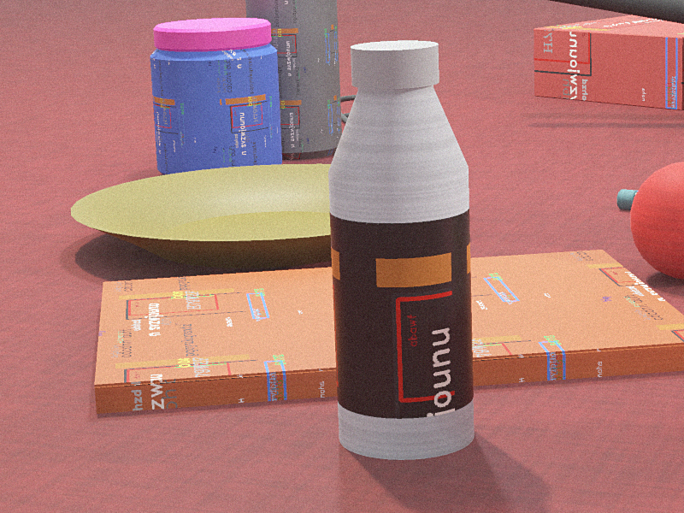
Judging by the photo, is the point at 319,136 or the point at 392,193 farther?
the point at 319,136

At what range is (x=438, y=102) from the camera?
572mm

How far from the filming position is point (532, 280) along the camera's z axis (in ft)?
2.54

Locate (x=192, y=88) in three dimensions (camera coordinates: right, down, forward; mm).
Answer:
(-97, -109, 1088)

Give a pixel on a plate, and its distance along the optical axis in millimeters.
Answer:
(221, 215), 982 millimeters

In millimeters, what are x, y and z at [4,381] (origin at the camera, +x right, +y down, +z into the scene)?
(-139, 52, 689)

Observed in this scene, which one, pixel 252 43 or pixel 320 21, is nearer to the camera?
pixel 252 43

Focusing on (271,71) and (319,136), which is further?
(319,136)

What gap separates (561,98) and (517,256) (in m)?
0.64

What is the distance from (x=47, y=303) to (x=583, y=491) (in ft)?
1.16

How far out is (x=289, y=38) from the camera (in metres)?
1.16

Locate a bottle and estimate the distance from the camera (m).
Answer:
(401,262), 0.564 m

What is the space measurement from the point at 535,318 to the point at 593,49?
0.73 m

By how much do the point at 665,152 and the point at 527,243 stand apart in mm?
292

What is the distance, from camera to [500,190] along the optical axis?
1047mm

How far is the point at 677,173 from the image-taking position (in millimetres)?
791

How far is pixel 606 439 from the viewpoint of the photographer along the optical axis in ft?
1.95

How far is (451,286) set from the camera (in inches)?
22.52

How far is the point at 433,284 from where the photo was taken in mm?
568
